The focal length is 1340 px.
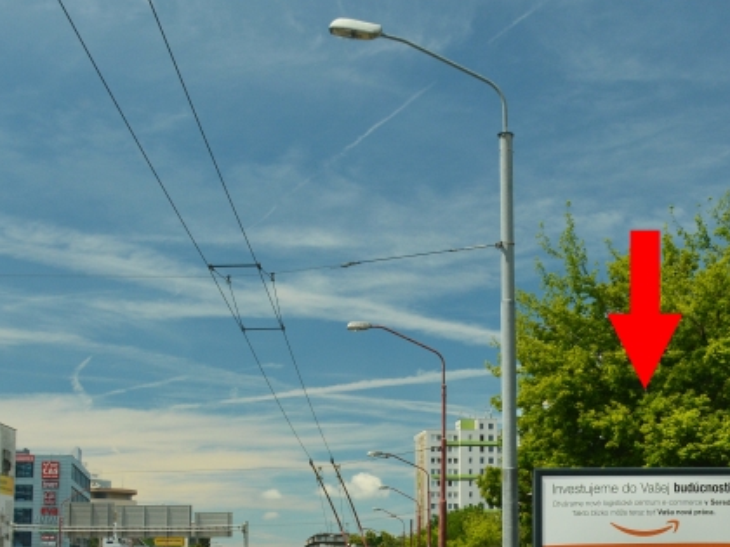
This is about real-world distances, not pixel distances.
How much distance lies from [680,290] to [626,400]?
10.8ft

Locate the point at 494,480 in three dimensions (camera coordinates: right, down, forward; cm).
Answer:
(337, 538, 3462)

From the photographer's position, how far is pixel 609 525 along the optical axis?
82.7 feet

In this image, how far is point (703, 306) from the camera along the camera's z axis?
33.4 metres

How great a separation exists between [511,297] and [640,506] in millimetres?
6673

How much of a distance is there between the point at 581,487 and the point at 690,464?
6209 millimetres

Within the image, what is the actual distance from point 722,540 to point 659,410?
20.8 ft

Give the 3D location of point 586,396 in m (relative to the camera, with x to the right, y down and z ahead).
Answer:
(5.59, 3.12, 33.69)

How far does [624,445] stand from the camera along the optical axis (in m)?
32.9

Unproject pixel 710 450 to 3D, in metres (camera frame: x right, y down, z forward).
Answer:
(7.69, 3.96, 29.72)

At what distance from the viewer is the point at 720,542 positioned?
25.3 m

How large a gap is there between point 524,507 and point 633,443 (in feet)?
43.2

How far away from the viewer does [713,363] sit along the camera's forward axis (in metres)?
31.2

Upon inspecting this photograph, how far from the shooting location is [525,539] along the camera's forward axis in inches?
2146

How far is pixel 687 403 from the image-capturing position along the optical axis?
31092mm

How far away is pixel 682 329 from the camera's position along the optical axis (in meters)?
33.5

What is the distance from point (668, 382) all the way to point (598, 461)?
3.13 meters

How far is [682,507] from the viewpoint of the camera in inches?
996
